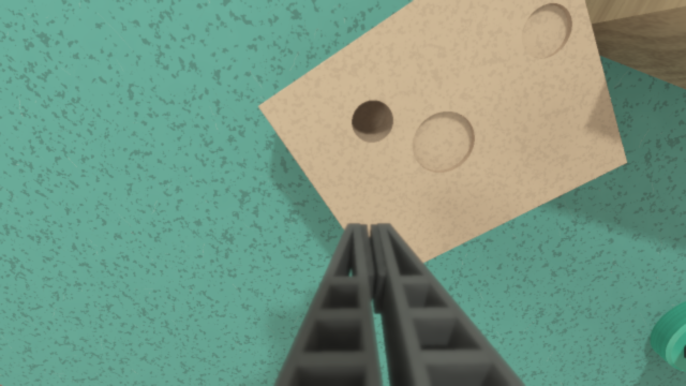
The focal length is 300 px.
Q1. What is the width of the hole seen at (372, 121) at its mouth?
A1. 2.3 centimetres

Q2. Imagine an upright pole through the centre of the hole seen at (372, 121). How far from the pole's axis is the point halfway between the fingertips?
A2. 2.6 centimetres

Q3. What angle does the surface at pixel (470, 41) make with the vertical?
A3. 90 degrees

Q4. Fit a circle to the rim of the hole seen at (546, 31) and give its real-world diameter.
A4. 2.5 centimetres

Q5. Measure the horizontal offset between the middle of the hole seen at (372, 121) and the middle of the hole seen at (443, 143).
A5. 4.3 centimetres

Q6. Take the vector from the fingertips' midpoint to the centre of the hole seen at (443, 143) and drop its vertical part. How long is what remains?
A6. 5.3 centimetres

